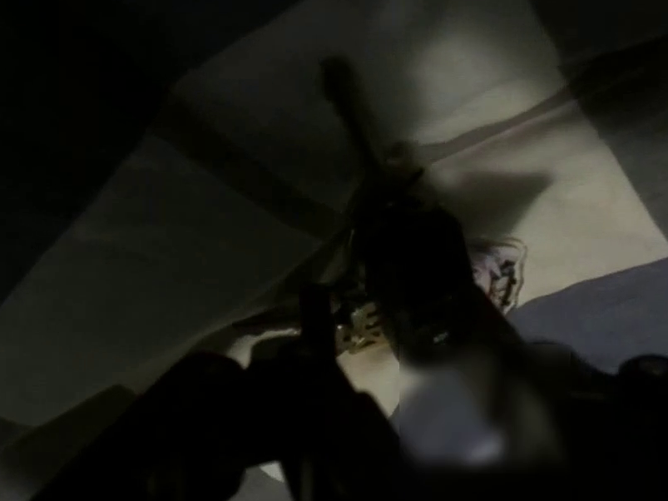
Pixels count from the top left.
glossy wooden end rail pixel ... Not in view.
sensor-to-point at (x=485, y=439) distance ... 23.3 cm.
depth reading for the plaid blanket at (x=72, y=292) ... 13.0 cm.
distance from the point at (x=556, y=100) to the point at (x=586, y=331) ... 9.2 cm.
